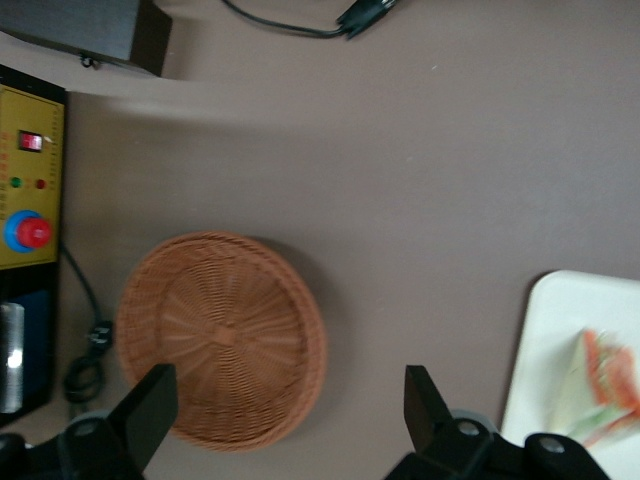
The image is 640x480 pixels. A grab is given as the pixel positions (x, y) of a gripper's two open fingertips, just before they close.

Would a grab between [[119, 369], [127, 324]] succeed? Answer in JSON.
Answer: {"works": false, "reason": "misses"}

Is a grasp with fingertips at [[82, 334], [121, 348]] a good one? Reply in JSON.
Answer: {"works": true}

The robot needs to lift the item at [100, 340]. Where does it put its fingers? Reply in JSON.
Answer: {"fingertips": [[84, 327], [120, 349]]}

